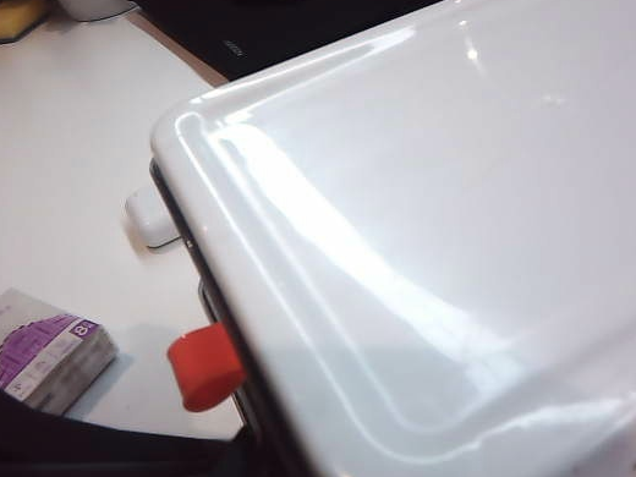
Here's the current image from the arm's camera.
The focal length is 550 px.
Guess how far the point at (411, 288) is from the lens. Around 10 cm
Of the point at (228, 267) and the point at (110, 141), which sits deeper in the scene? The point at (110, 141)
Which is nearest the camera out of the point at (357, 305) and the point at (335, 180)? The point at (357, 305)
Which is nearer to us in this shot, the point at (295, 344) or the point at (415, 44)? The point at (295, 344)
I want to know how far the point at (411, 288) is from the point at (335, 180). Around 4 cm
